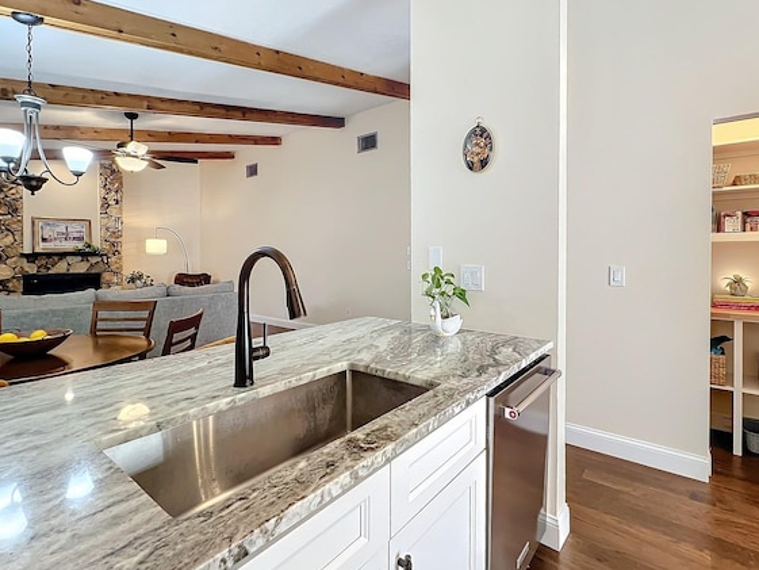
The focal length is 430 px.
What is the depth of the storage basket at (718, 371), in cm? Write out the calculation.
Endpoints: (718, 354), (718, 386)
True size ≈ 19.4 cm
Size in the image = 386 − 354 = 32 px
Depth = focal length × true size / size in the image = 430 × 19.4 / 32 = 260.7 cm
